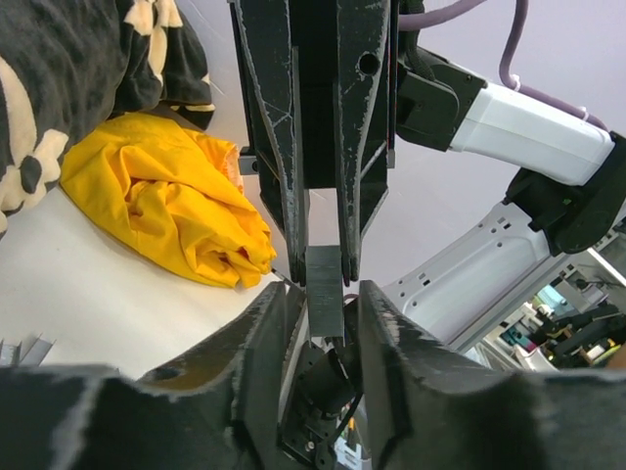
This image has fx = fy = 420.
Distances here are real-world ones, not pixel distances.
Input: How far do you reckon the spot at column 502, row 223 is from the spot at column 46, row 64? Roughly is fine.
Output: 45 centimetres.
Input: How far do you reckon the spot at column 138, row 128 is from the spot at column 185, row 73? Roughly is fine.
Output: 11 centimetres.
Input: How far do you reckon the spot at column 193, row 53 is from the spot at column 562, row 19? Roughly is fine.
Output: 58 centimetres.
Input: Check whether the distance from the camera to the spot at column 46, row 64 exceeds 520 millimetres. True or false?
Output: False.
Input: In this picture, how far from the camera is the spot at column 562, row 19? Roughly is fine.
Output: 64 centimetres.
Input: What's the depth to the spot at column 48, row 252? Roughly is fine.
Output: 44 centimetres.
